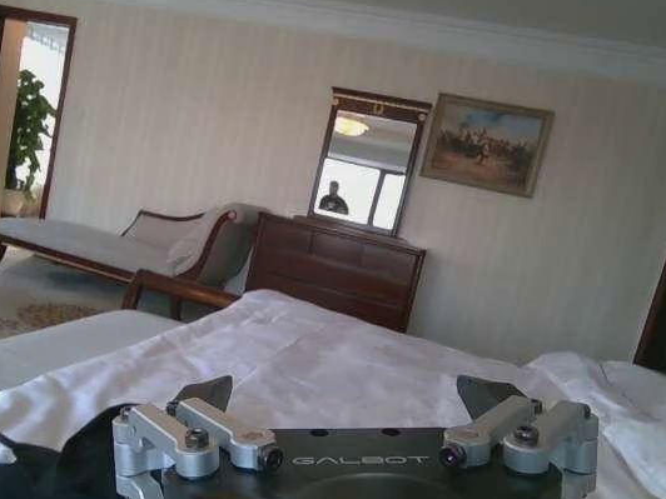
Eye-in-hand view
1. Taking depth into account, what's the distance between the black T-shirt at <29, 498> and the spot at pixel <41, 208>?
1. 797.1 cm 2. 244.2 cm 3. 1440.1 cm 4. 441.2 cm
4
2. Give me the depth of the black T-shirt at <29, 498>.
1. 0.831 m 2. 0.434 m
2
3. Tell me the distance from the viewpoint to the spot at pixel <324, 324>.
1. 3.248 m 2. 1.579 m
2
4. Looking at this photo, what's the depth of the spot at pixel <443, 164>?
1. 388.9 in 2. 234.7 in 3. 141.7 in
3
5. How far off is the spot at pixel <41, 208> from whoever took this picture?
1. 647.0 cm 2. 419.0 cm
2
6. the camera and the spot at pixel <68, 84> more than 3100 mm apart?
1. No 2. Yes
2
